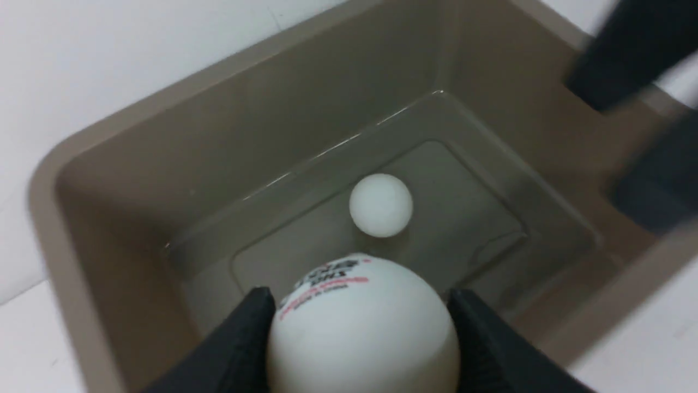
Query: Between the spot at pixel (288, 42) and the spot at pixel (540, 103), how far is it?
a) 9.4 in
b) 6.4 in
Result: b
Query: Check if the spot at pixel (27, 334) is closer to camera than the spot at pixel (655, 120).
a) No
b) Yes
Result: a
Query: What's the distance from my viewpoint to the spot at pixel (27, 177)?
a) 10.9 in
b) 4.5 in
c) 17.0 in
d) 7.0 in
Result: a
